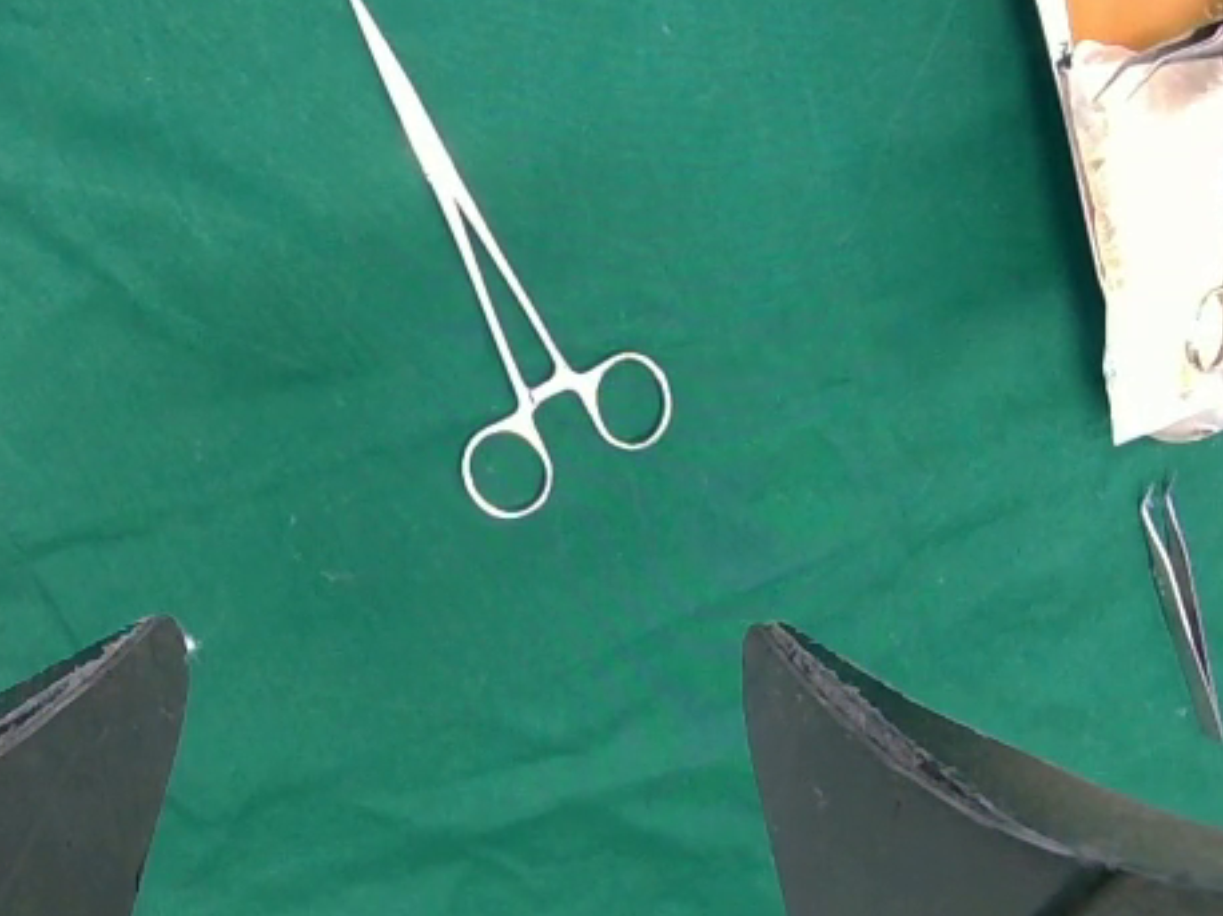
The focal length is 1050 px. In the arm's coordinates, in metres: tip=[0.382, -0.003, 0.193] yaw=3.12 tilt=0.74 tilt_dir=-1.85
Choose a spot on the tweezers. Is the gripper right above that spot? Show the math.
Tweezers: at (1168, 551)
Spot straight below the gripper: (361, 478)
Error right in the image ~ 0.301 m
Error up in the image ~ -0.034 m
Image right, in the arm's axes = (cos(yaw), sin(yaw)) = (cos(3.12), sin(3.12)) = (-1.000, 0.022)
Image up, in the arm's axes = (-sin(yaw), cos(yaw)) = (-0.022, -1.000)
Move = error right * image right + error up * image up = 0.301 * (-1.000, 0.022) + (-0.034) * (-0.022, -1.000) = (-0.300, 0.041) m
Goal = tip + move = (0.382, -0.003) + (-0.300, 0.041) = (0.082, 0.038) m
Distance to move = sqrt((-0.300)**2 + 0.041**2) = 0.303 m
Lined up (within 0.02 m)? 0.303 >= 0.02, so no
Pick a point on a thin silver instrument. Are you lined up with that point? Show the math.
Thin silver instrument: at (449, 190)
Spot straight below the gripper: (361, 478)
Error right in the image ~ 0.026 m
Error up in the image ~ 0.085 m
Image right, in the arm's axes = (cos(yaw), sin(yaw)) = (cos(3.12), sin(3.12)) = (-1.000, 0.022)
Image up, in the arm's axes = (-sin(yaw), cos(yaw)) = (-0.022, -1.000)
Move = error right * image right + error up * image up = 0.026 * (-1.000, 0.022) + 0.085 * (-0.022, -1.000) = (-0.028, -0.084) m
Goal = tip + move = (0.382, -0.003) + (-0.028, -0.084) = (0.354, -0.087) m
Distance to move = sqrt((-0.028)**2 + (-0.084)**2) = 0.089 m
Lined up (within 0.02 m)? 0.089 >= 0.02, so no
